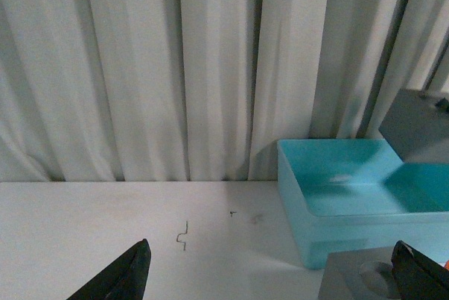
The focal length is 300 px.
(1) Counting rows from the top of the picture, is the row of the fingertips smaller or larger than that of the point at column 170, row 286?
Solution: Smaller.
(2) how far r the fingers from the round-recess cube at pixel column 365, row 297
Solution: Roughly 0.243m.
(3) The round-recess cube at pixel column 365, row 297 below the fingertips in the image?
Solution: Yes.
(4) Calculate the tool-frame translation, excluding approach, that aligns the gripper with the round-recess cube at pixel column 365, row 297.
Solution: 0.118m to the right; 0.177m down.
